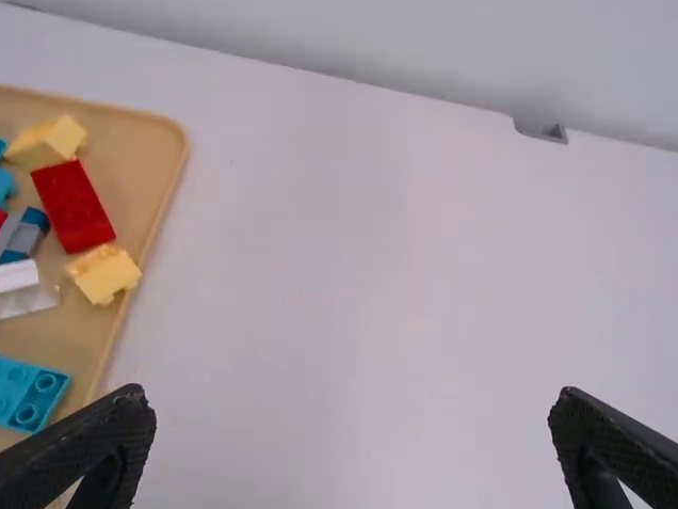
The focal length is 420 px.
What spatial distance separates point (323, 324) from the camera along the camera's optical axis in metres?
0.297

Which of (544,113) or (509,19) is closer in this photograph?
(509,19)

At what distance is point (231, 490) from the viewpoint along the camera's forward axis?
0.232m

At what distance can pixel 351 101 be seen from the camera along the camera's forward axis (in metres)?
0.440

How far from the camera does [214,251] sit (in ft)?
1.024

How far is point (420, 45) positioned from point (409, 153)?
0.131 metres

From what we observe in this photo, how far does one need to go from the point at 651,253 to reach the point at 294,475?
0.394 metres

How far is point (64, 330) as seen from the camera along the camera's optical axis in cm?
25.8

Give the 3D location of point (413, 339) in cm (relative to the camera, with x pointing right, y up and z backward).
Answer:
(5.4, -6.3, -30.3)

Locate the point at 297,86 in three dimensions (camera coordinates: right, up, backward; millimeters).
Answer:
(-43, 175, -436)

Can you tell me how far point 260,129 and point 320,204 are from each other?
0.328 ft

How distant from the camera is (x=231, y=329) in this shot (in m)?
0.282

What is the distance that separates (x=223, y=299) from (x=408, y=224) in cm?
16.8

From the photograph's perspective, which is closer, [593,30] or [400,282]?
[400,282]

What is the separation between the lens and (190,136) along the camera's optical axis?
0.371 meters

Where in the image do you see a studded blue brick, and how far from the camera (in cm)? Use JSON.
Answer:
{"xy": [30, 396], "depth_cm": 22.1}

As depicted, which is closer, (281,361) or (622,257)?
(281,361)

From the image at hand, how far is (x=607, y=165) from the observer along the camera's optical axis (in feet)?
1.527

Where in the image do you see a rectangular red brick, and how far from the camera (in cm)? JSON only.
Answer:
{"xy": [73, 206], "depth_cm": 28.3}
